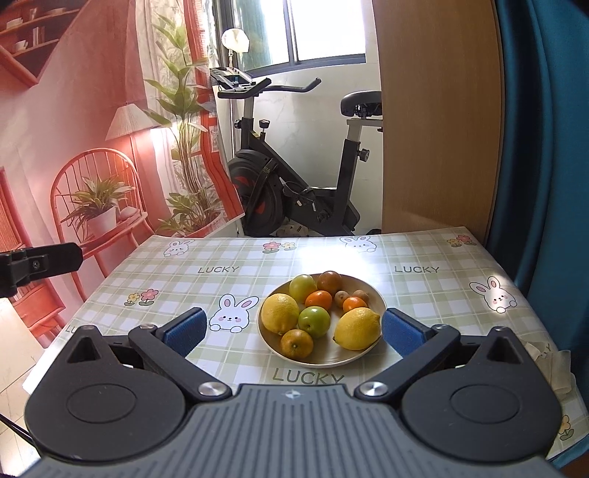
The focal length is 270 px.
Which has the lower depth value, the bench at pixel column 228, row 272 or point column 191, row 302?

Should be point column 191, row 302.

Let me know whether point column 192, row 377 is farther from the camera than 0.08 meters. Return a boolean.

False

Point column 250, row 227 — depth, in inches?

Point column 250, row 227 sits about 61.1 inches away.

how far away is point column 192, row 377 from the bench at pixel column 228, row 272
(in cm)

Somewhere around 50.6 centimeters.

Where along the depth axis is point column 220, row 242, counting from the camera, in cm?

About 67.9 centimeters.

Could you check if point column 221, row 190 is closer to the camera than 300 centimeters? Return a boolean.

True

